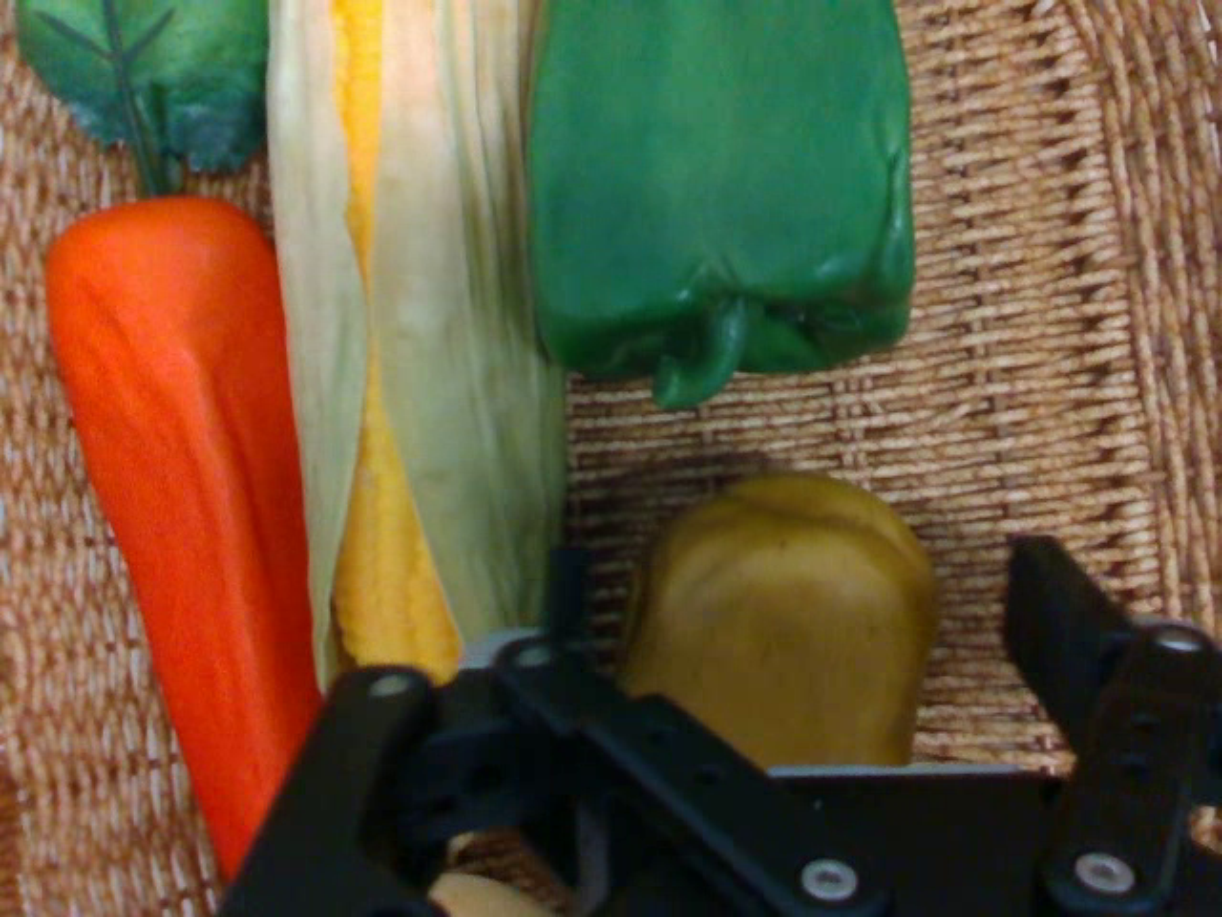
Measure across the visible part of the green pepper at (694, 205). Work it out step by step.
Actual size: about 6.0 cm
Opposite edges: (529, 205), (909, 205)
Size in pixels = 909 - 529 = 380 px
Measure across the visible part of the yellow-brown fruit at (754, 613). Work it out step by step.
Actual size: about 5.0 cm
Opposite edges: (635, 589), (930, 650)
Size in pixels = sqrt((930 - 635)^2 + (650 - 589)^2) = 301 px
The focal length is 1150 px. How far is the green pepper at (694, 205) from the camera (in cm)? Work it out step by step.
Depth = focal length * actual size / size in pixels = 1150 * 6.0 / 380 = 18.2 cm
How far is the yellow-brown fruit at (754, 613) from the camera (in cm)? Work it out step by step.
Depth = focal length * actual size / size in pixels = 1150 * 5.0 / 301 = 19.1 cm
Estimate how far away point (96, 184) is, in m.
0.233
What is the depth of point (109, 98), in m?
0.216
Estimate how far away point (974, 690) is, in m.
0.227
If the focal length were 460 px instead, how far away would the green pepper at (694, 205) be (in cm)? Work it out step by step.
Depth = focal length * actual size / size in pixels = 460 * 6.0 / 380 = 7.3 cm
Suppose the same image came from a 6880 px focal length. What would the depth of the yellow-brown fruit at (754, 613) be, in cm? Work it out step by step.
Depth = focal length * actual size / size in pixels = 6880 * 5.0 / 301 = 114.3 cm
